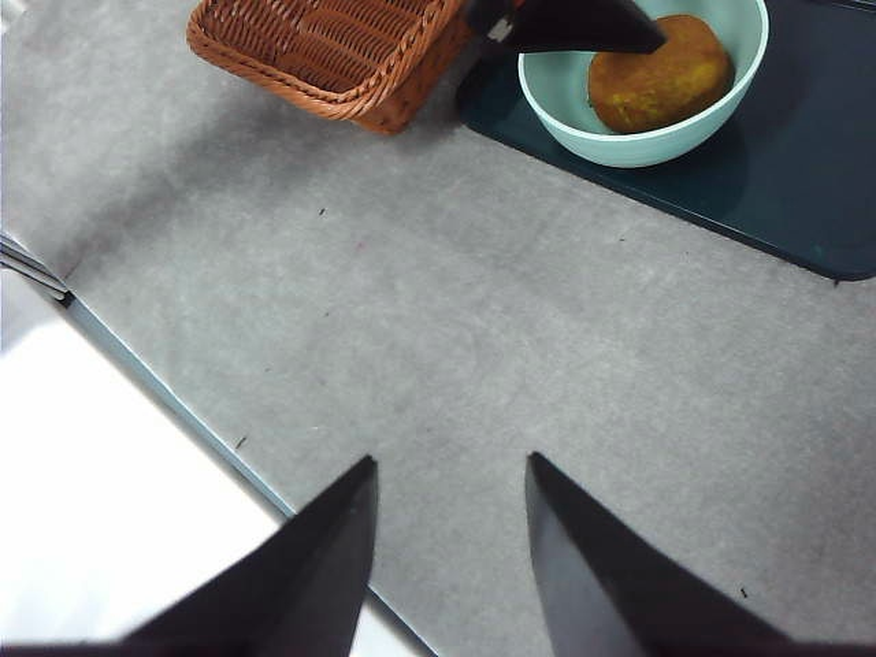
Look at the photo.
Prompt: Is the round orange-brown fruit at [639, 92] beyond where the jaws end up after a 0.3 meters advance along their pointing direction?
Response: No.

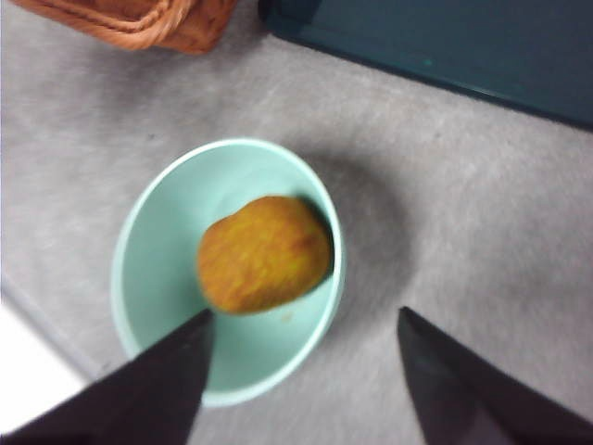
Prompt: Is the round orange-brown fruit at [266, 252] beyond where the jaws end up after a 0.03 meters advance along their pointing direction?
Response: Yes.

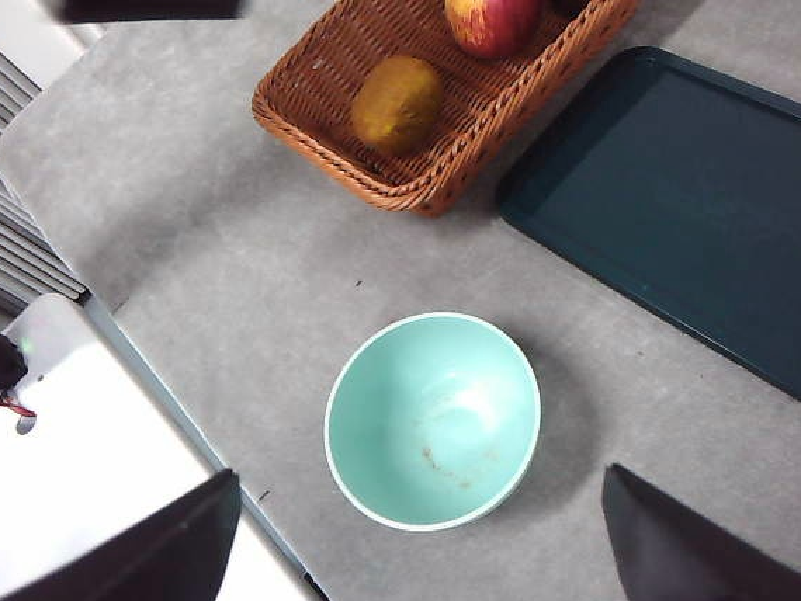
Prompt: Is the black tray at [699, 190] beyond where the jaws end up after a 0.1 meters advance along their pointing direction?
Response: Yes.

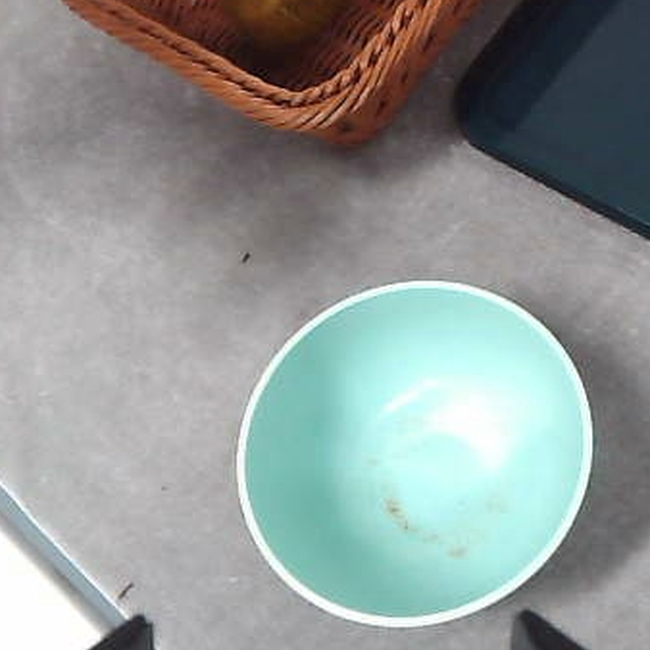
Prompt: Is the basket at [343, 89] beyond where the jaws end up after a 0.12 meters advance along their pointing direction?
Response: Yes.

